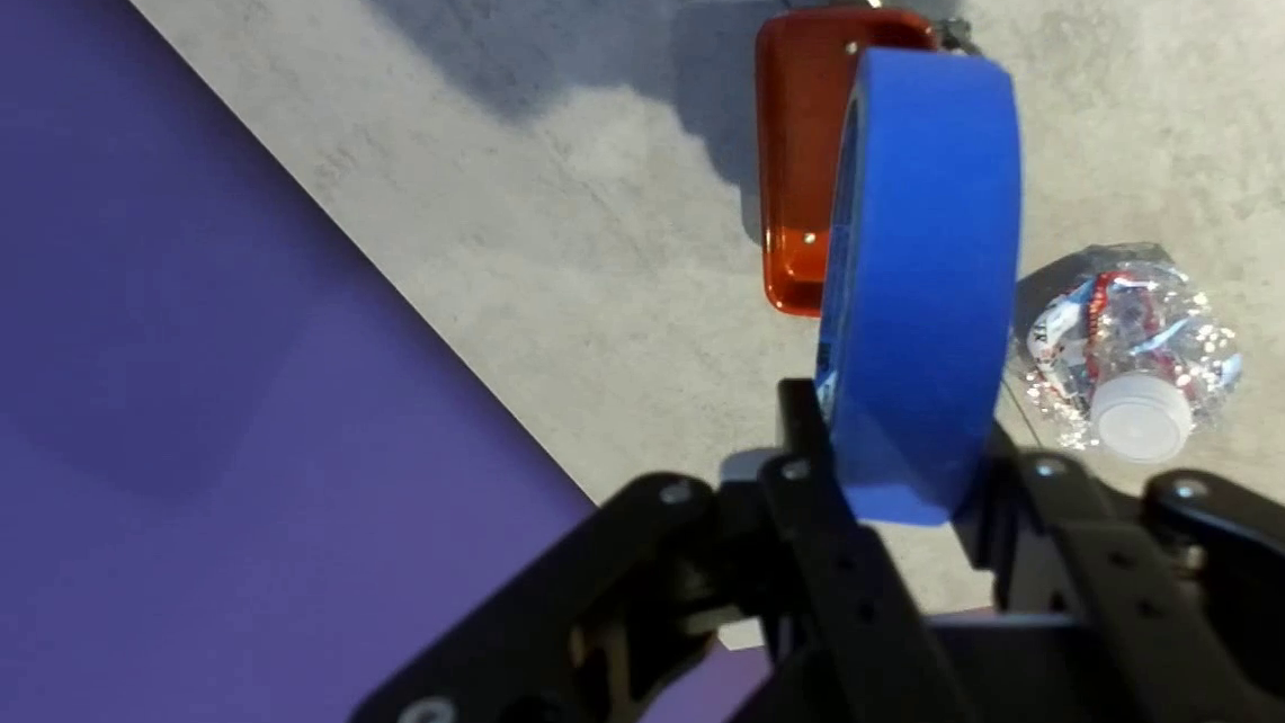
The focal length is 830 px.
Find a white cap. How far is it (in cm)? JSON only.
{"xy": [1139, 403], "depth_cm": 25.6}
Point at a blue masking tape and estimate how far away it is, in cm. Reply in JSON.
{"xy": [918, 293], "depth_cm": 13.3}
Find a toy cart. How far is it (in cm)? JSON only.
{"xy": [813, 39], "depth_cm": 22.8}
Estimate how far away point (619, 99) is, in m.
0.296
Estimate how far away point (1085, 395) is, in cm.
29.0
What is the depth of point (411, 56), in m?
0.305
